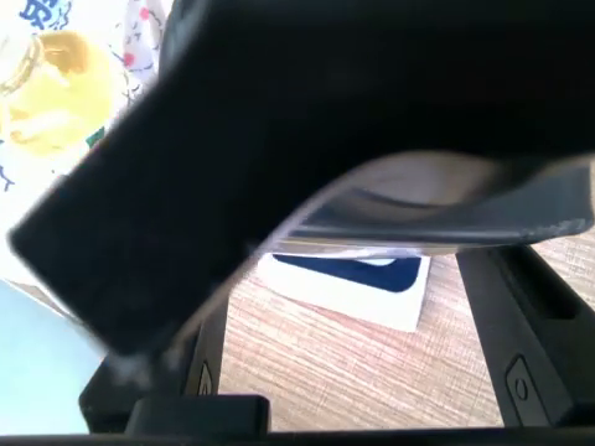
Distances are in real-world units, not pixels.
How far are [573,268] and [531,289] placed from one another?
18.4 centimetres

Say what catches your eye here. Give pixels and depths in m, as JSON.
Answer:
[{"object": "scanner", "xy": [343, 279], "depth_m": 0.257}, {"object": "box", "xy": [391, 295], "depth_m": 0.248}]

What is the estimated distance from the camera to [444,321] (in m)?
0.24

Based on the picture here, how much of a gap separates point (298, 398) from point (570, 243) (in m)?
0.19

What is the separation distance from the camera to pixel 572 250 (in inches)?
9.29

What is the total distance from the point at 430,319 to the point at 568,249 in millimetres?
92

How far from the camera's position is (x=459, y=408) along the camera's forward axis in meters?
0.22

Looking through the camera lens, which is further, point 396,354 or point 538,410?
point 396,354

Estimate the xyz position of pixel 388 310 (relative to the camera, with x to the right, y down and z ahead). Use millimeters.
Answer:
(56, 53, 246)

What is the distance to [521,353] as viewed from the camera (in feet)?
0.26

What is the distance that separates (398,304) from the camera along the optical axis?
0.25m

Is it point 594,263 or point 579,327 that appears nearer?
point 579,327

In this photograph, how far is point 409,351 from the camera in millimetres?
237

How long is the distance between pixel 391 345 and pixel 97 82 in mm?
220

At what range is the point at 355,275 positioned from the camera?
0.26m

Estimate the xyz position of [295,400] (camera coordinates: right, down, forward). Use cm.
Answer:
(-0.1, 10.7, 24.4)

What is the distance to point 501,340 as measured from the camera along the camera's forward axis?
0.09 m
